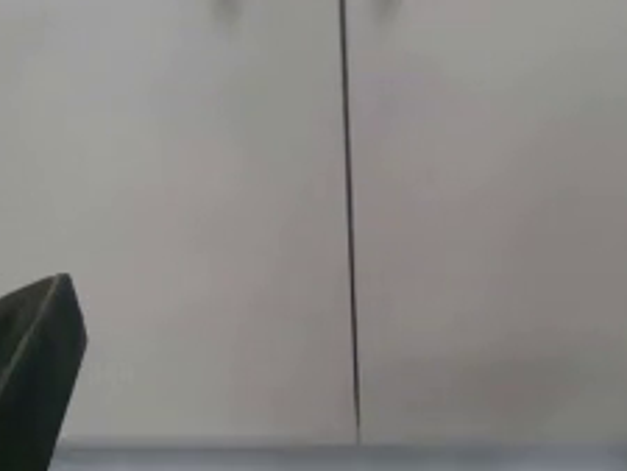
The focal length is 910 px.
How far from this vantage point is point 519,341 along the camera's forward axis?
0.644 m

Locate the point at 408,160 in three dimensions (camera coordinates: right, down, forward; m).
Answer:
(0.056, -0.043, 0.535)

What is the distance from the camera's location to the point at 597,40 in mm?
474

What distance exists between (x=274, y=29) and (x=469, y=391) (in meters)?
0.337

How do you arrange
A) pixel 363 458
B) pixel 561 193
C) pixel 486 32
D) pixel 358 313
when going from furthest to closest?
pixel 363 458
pixel 358 313
pixel 561 193
pixel 486 32

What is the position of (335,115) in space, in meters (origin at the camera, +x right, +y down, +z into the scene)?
(0.013, -0.066, 0.515)

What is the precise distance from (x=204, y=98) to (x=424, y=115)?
0.401 feet

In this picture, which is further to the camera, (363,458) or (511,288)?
(363,458)

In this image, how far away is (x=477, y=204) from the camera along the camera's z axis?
1.823 ft

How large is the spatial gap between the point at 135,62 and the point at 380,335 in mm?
263

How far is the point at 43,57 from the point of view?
0.498 m

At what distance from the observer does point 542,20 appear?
1.538ft

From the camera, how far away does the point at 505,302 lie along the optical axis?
61.4 cm

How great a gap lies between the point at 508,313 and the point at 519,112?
169mm

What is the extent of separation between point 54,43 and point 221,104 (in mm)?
92

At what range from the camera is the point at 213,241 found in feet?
1.924

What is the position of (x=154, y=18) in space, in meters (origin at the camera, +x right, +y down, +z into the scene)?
(-0.081, -0.110, 0.479)

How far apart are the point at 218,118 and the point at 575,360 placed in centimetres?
32.4

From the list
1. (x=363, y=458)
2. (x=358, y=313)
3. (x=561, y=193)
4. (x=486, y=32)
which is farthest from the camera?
(x=363, y=458)

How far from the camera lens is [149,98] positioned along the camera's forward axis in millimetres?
513

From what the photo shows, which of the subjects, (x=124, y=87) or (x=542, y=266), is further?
(x=542, y=266)

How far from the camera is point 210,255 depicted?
594 millimetres

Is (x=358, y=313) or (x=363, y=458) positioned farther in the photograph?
(x=363, y=458)
